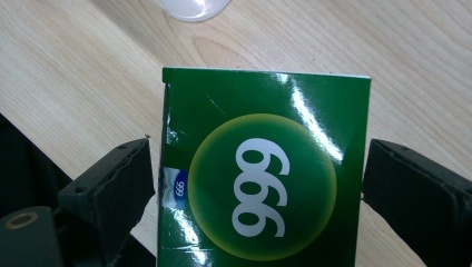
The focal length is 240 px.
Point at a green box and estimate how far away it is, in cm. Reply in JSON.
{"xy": [264, 129], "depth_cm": 8.5}
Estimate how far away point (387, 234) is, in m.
0.161
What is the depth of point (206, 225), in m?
0.087
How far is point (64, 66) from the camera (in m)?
0.170
